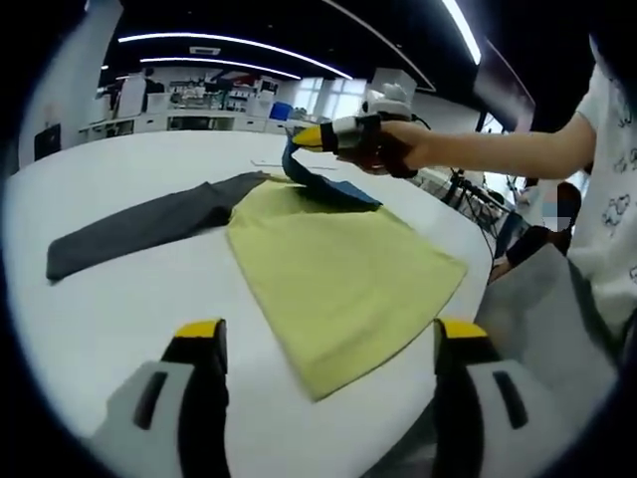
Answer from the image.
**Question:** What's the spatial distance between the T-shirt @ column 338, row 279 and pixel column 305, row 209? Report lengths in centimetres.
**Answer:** 16.4 centimetres

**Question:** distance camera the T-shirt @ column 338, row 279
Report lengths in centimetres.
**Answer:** 24.0 centimetres

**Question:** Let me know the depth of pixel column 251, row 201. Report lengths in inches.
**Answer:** 12.9 inches

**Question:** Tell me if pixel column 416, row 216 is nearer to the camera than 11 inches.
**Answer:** nope

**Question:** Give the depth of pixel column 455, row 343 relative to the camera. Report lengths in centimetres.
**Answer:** 7.5 centimetres

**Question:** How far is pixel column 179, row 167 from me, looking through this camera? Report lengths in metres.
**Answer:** 0.382 metres

